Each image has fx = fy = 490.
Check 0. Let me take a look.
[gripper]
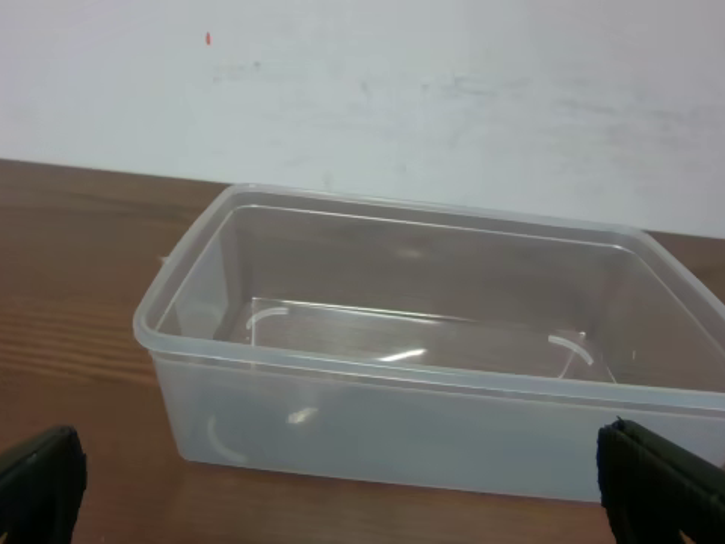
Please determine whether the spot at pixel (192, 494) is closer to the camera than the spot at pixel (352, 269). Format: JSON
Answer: {"answer": true}
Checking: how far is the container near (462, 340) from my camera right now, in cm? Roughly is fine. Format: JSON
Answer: {"answer_cm": 39}
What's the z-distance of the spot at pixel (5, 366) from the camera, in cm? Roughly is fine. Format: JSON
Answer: {"answer_cm": 32}
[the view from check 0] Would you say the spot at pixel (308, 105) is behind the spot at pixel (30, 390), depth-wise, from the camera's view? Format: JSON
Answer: {"answer": true}
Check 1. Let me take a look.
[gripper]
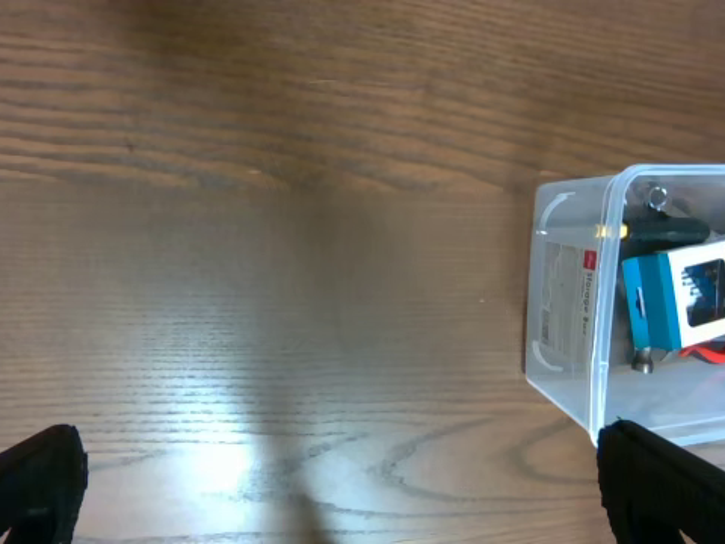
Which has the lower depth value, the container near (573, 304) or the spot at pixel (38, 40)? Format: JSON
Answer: {"answer": "spot at pixel (38, 40)"}
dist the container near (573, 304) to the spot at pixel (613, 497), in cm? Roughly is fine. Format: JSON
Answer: {"answer_cm": 27}
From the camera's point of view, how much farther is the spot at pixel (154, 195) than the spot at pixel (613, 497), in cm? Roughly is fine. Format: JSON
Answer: {"answer_cm": 23}
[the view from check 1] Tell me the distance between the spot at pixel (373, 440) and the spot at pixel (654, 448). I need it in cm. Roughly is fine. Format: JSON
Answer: {"answer_cm": 32}
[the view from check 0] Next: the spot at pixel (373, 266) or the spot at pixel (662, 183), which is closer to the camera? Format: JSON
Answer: {"answer": "spot at pixel (373, 266)"}
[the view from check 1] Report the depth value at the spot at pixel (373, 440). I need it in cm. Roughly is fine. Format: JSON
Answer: {"answer_cm": 38}
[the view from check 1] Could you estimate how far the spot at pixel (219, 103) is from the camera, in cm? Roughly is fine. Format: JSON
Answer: {"answer_cm": 31}
